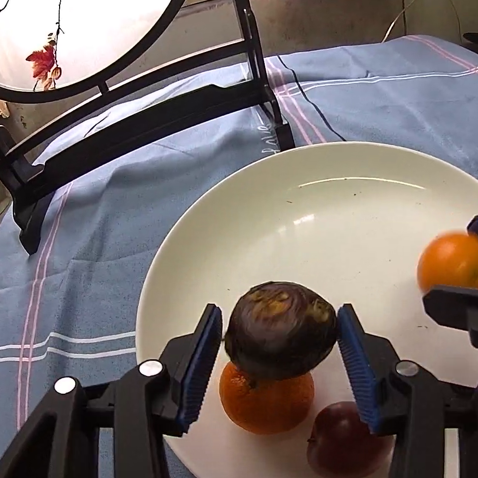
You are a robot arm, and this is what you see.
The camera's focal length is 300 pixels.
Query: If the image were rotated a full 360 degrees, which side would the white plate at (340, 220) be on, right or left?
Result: Right.
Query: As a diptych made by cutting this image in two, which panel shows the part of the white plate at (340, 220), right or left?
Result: Right.
